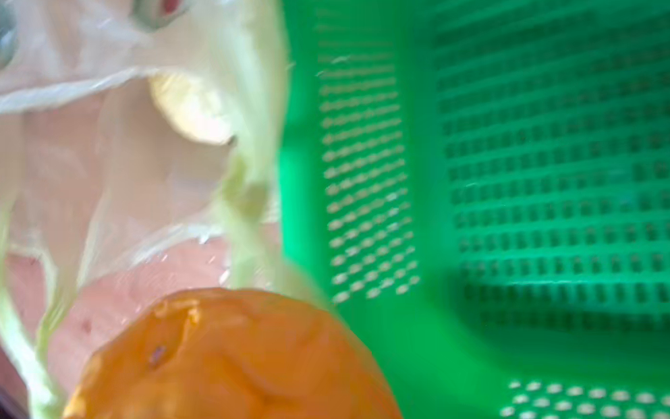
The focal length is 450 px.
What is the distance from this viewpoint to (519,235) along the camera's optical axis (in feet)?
0.825

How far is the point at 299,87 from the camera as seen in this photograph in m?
0.205

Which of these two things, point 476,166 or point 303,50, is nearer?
point 303,50

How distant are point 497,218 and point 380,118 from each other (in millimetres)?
75

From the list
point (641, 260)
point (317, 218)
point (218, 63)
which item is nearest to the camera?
point (218, 63)

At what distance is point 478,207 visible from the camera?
259 mm

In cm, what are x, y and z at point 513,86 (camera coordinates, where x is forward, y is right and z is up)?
(25.5, 8.6, 5.9)

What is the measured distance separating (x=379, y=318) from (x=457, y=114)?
0.114 meters

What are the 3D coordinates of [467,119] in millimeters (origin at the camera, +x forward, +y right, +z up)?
(263, 67, 46)

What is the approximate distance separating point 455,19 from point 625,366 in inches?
6.83

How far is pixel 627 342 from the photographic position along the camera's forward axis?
0.231 meters

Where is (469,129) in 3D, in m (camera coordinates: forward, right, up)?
(0.263, 0.067, 0.040)

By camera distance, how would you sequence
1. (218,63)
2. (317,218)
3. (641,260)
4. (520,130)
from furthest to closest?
(520,130)
(641,260)
(317,218)
(218,63)

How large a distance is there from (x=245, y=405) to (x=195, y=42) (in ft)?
0.484

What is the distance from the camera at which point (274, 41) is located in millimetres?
180

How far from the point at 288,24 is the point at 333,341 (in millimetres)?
163

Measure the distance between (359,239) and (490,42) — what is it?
0.410ft

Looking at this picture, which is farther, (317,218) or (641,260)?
(641,260)

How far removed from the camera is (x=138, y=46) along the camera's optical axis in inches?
7.01

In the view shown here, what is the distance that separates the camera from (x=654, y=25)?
0.233 metres

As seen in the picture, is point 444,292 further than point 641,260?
Yes

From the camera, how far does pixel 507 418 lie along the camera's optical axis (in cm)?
21.8

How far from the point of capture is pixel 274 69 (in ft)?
0.577
